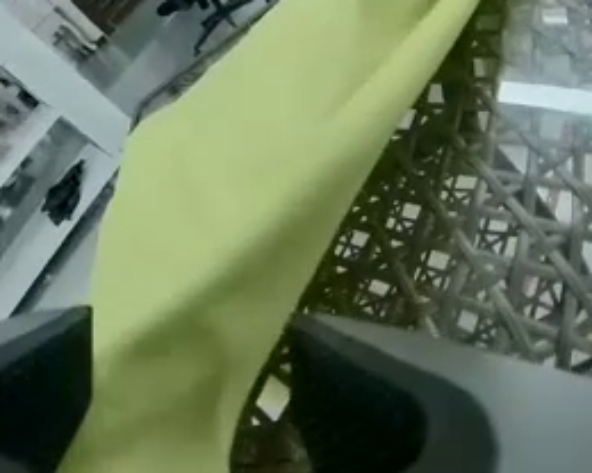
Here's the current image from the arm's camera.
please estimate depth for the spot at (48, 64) Around 1.44 m.
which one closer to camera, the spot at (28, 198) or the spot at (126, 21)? Should be the spot at (28, 198).
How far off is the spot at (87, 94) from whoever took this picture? Roughly 1.69 m.
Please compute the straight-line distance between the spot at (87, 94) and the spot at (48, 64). ~0.31 m
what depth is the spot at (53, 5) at Roughly 2.57 m.
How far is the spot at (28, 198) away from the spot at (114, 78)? Just about 1.06 m.
